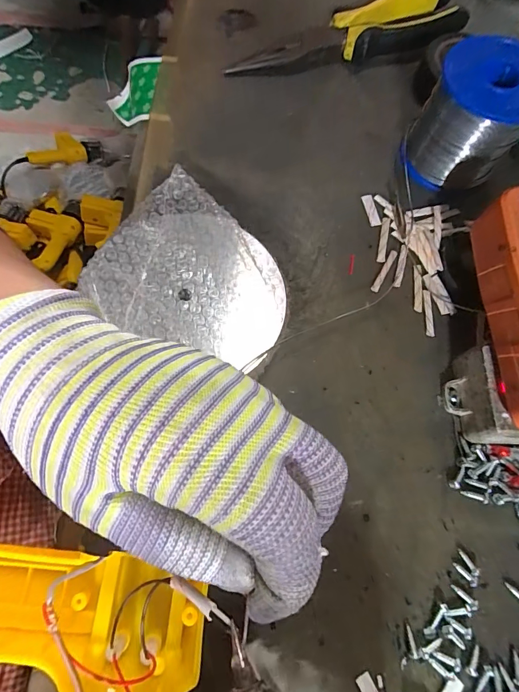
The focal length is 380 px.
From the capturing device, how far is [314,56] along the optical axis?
30.4 cm

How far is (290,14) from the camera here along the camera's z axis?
30.6 centimetres

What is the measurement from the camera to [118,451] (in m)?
0.109

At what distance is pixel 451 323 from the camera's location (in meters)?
0.252

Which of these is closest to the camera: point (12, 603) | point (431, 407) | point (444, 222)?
point (12, 603)

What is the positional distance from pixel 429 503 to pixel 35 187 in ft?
3.658

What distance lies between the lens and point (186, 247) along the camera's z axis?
0.761 ft

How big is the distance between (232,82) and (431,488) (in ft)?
1.037

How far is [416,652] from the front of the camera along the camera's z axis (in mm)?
195

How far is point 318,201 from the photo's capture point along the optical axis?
27.4 cm

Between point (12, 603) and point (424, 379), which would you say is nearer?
point (12, 603)

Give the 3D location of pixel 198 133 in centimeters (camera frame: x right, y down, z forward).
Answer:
(-4.5, -15.3, 27.6)

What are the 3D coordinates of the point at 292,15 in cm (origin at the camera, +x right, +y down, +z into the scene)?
(2.5, -26.0, 30.6)

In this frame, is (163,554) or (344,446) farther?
(344,446)

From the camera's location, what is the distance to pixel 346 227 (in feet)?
0.880

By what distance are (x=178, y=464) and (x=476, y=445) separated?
19.3 centimetres

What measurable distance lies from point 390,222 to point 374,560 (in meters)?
0.212

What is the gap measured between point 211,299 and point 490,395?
0.161m

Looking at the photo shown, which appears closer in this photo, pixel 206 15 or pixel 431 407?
pixel 431 407

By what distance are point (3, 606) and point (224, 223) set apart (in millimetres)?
227

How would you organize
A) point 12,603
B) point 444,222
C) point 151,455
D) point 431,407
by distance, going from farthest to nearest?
point 444,222 → point 431,407 → point 12,603 → point 151,455

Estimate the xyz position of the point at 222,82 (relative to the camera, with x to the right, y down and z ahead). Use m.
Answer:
(-0.029, -0.201, 0.294)

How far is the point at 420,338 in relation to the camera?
249 mm
